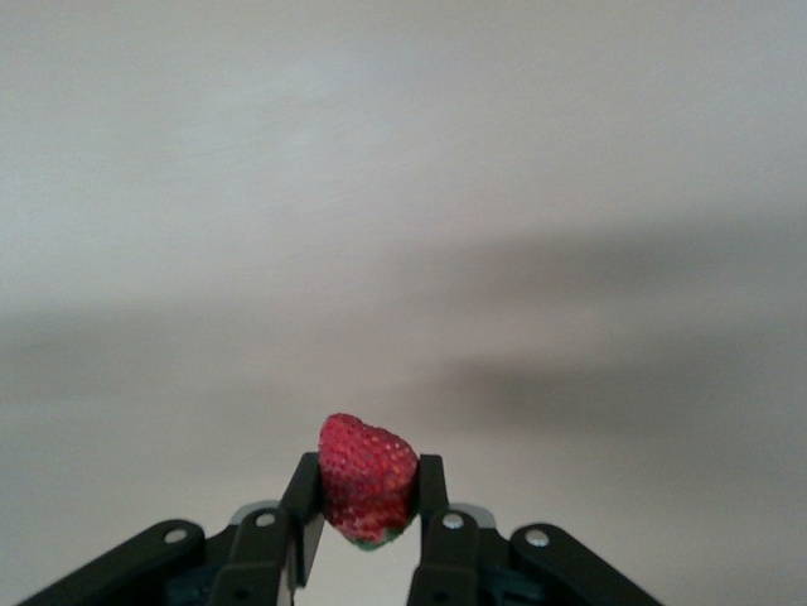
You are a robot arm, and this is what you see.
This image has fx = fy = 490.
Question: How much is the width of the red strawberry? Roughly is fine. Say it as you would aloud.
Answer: three centimetres

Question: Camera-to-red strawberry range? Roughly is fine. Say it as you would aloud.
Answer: fourteen centimetres

